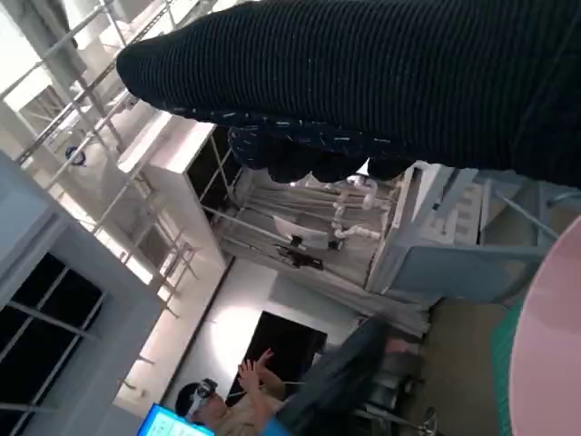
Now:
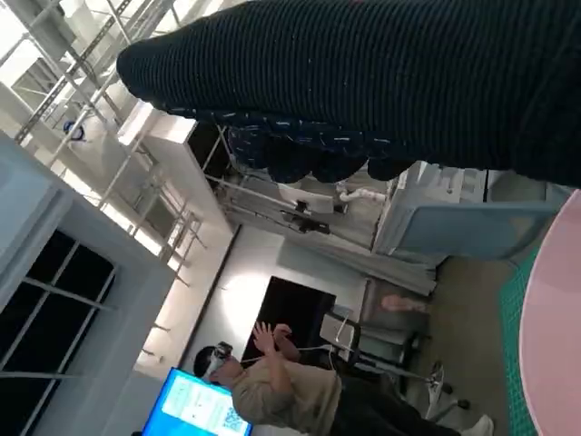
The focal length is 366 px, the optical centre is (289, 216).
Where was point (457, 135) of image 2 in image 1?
on the gripper
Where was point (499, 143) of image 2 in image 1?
on the gripper
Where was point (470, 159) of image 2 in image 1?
on the gripper
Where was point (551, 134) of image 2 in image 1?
on the gripper
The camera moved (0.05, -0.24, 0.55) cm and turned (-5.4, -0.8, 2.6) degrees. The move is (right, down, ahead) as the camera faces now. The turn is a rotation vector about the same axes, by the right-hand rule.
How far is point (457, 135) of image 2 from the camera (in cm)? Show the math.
Match in image 1: it moves with the camera, so can't triangulate
Depth ≈ 7.0 cm
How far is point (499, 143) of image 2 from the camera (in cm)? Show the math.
Match in image 1: it moves with the camera, so can't triangulate
Depth ≈ 6.7 cm
